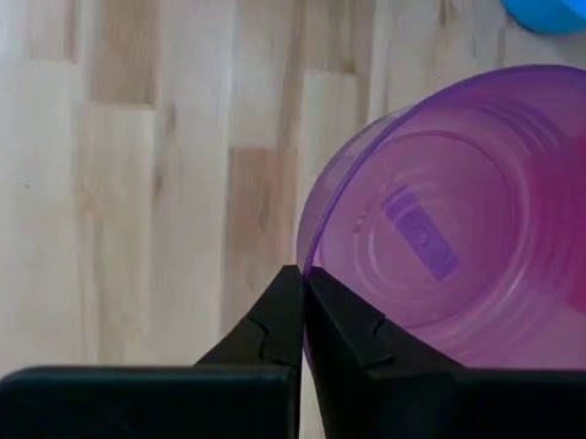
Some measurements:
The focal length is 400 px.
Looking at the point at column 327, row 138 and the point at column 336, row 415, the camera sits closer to the point at column 336, row 415.
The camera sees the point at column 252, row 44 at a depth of 9.3 inches.
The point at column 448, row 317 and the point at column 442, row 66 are 7.2 inches apart.
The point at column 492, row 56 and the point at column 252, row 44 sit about 6.4 inches from each other.
